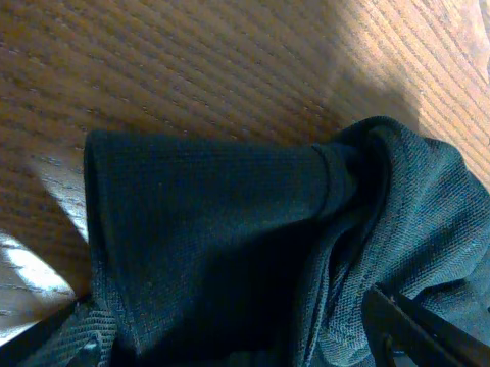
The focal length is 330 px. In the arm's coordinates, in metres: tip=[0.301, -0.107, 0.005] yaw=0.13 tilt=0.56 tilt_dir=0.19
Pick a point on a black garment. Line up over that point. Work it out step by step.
Black garment: pixel (248, 233)
Where the gripper would land: (229, 290)
Gap right in the image: about 0.005 m
Gap up in the image: about 0.018 m
Image right, in the arm's axes = (cos(yaw), sin(yaw)) = (cos(0.13), sin(0.13)) = (0.992, 0.130)
Image up, in the arm's axes = (-sin(yaw), cos(yaw)) = (-0.130, 0.992)
Move = gap right * image right + gap up * image up = 0.005 * (0.992, 0.130) + 0.018 * (-0.130, 0.992) = (0.003, 0.019) m
New position = tip + move = (0.301, -0.107) + (0.003, 0.019) = (0.304, -0.088) m
Length of the move = sqrt(0.003^2 + 0.019^2) = 0.019 m
Lined up to begin with (within 0.02 m)? 0.019 < 0.02, so yes
